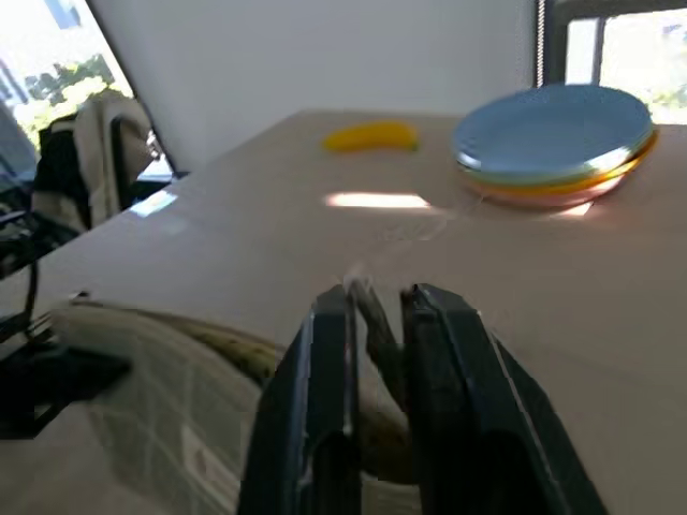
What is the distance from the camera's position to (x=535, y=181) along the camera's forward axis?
0.406 m

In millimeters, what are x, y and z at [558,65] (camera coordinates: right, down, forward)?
(415, -363, 793)

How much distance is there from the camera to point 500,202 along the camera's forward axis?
457 mm

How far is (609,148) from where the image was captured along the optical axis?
39.5 cm

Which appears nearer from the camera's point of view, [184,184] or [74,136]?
[184,184]

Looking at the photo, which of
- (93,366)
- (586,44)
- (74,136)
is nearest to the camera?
(93,366)

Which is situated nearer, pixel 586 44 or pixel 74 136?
pixel 586 44

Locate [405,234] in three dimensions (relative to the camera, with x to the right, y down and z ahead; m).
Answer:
(0.071, -0.025, 0.459)

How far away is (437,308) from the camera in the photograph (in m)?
0.079

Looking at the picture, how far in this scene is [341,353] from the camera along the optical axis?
0.228 ft

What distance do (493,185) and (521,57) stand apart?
0.548 meters

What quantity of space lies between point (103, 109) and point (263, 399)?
1.267m

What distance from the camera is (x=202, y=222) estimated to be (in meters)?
0.619

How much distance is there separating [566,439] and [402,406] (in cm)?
2.9

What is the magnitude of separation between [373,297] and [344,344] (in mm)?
24

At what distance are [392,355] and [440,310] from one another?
0.013 metres

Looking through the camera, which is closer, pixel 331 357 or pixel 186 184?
pixel 331 357

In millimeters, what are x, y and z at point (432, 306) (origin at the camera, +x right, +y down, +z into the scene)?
(18, 9, 80)

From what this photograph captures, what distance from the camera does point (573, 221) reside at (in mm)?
399

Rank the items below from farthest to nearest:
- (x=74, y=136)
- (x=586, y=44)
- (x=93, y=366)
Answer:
(x=74, y=136), (x=586, y=44), (x=93, y=366)

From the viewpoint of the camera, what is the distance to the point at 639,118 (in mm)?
420

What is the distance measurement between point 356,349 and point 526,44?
924 mm

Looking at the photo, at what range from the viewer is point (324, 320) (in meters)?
0.078
